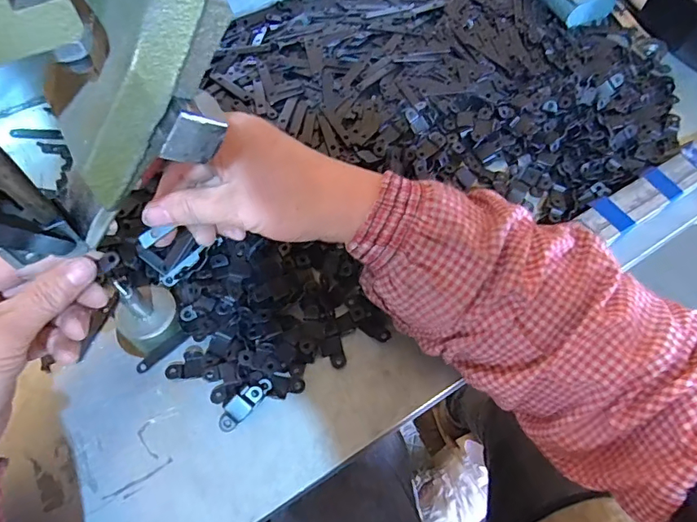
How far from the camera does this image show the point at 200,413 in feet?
1.02

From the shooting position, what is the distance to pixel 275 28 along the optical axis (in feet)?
1.53

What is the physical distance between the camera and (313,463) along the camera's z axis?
0.981 feet

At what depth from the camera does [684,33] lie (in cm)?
45.1

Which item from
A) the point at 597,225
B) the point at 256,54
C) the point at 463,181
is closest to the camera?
the point at 597,225

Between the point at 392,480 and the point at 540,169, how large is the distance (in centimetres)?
33.8

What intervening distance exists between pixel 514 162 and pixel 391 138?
0.346 ft

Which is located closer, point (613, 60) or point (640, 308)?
point (640, 308)

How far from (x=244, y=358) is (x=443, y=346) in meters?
0.13

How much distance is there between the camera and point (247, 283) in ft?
1.10

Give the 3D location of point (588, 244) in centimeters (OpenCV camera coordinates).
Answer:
(14.4, -1.0, 28.1)

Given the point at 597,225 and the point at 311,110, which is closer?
the point at 597,225

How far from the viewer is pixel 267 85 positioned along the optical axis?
41.9 centimetres

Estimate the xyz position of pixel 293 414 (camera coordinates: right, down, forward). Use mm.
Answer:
(-35, 100, 312)

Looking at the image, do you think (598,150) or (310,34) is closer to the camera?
(598,150)

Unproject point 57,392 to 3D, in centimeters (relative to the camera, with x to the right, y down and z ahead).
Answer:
(-18.9, 8.6, 32.0)

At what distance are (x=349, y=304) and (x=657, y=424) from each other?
0.20 metres

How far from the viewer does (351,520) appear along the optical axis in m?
0.44

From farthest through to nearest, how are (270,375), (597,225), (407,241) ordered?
(597,225) → (270,375) → (407,241)

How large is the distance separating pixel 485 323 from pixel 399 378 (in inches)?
3.40

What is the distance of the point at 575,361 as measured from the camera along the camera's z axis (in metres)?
0.26

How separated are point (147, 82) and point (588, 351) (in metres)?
0.24

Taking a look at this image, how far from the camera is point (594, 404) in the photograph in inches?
10.21
